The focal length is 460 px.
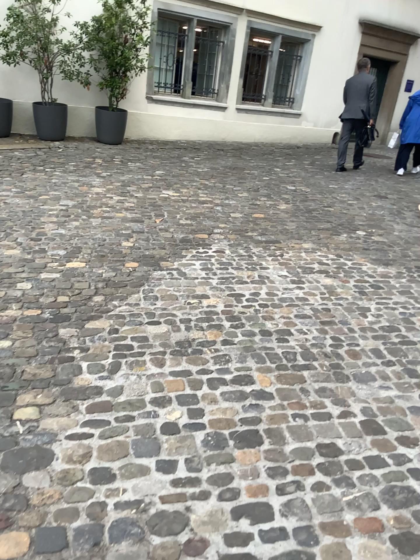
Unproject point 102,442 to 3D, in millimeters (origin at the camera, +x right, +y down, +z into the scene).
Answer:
(-394, 622, 1719)

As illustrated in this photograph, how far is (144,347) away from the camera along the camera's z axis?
7.62ft

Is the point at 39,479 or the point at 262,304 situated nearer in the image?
the point at 39,479

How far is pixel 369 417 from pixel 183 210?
10.2 ft

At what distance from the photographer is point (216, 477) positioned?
63.6 inches

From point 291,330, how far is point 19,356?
1.42 metres

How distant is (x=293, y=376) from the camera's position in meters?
2.21

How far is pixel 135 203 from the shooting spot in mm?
4727

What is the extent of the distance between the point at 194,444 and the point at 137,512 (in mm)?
351

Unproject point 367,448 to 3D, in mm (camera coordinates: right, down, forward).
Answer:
(617, 680, 1809)

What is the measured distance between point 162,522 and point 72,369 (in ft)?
2.94

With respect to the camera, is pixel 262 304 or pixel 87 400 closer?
pixel 87 400

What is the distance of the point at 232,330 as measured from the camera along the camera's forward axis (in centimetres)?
255

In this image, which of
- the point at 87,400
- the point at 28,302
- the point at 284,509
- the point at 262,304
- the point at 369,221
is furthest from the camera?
the point at 369,221

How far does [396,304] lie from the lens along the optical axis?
3.04 m

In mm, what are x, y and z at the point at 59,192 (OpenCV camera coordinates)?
(-1578, -855, 4879)

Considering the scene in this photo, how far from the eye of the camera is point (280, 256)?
12.1 ft

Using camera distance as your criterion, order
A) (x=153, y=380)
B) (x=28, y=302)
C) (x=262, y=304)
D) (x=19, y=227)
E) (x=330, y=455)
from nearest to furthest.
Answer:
(x=330, y=455), (x=153, y=380), (x=28, y=302), (x=262, y=304), (x=19, y=227)

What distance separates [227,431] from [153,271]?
5.18 ft

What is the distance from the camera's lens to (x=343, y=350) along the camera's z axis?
8.12ft

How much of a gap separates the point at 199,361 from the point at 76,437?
709 millimetres

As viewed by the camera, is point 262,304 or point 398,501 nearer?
point 398,501

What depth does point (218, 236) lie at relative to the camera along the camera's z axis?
400cm
